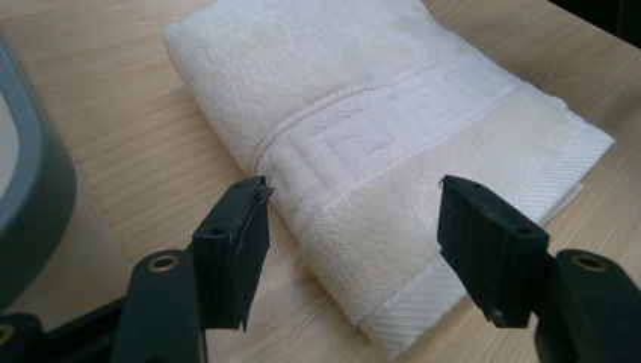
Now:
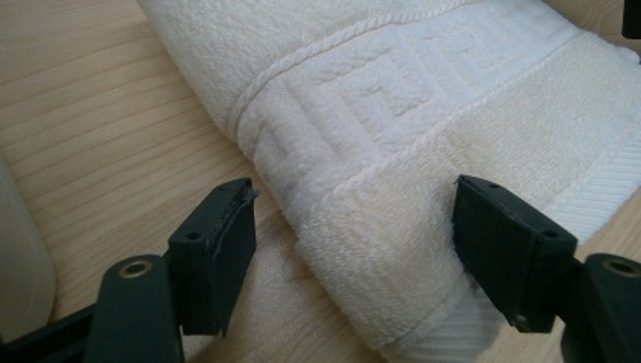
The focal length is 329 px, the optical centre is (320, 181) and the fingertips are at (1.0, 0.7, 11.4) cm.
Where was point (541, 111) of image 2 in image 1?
[479, 150]
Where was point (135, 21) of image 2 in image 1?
[176, 89]
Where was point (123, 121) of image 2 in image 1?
[172, 167]
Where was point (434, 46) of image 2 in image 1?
[398, 104]
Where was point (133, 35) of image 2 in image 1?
[175, 100]
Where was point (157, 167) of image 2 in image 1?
[199, 200]
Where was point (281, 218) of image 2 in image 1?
[290, 235]
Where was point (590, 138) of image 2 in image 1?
[518, 168]
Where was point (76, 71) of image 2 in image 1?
[136, 131]
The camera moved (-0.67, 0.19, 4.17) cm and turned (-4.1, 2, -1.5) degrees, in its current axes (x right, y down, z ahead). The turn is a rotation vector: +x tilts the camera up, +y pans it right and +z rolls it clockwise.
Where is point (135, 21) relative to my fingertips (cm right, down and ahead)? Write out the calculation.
Match in image 1: (176, 89)
Lens distortion: small
With the camera's turn undone = (176, 89) rotated by (4.1, -2, 1.5) degrees = (161, 57)
Parallax in y = 57 − 21 = 36 px
Pixels from centre = 57 − 181 = -124 px
Depth = (focal length × move down − pixels from centre × move ahead) / parallax = (329 × 0.19 − (-124) × 4.17) / 36 = (62.51 − (-517.08)) / 36 = 579.59 / 36 = 16.1 cm
Right of the camera ≈ -9.2 cm
Down from the camera ≈ -7.9 cm
From the fingertips = (right, down, depth) − fingertips = (-9.2, -7.9, 16.1) − (1.0, 0.7, 11.4) = (-10.2, -8.6, 4.7) cm
Between the fingers? no
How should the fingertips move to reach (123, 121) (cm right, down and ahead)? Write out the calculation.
Match in image 1: (172, 167)
Lens distortion: small
With the camera's turn undone = (172, 167) rotated by (4.1, -2, 1.5) degrees = (158, 139)
Parallax in x = 158 − 123 = 35 px
Pixels from centre = 158 − 320 = -162 px
Depth = (focal length × move right − pixels from centre × move ahead) / parallax = (329 × (-0.67) − (-162) × 4.17) / 35 = (-220.43 − (-675.54)) / 35 = 455.11 / 35 = 13.0 cm
Right of the camera = (x − centre x) × depth / focal length = (123 − 320) × 13.0 / 329 = -7.8 cm
Down from the camera = (y − centre y) × depth / focal length = (121 − 181) × 13.0 / 329 = -2.4 cm
From the fingertips = (right, down, depth) − fingertips = (-7.8, -2.4, 13.0) − (1.0, 0.7, 11.4) = (-8.8, -3.1, 1.6) cm
Between the fingers? no
